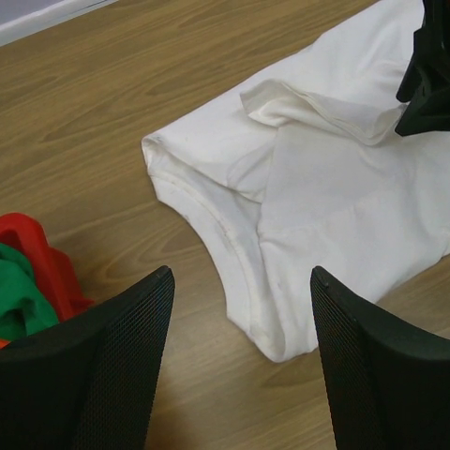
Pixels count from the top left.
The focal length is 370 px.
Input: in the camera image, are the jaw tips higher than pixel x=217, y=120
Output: No.
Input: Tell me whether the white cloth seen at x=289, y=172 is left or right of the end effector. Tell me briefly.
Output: Right.
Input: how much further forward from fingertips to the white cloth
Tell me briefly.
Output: 182 millimetres along the approach axis.
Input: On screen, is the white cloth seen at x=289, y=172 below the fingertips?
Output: No.
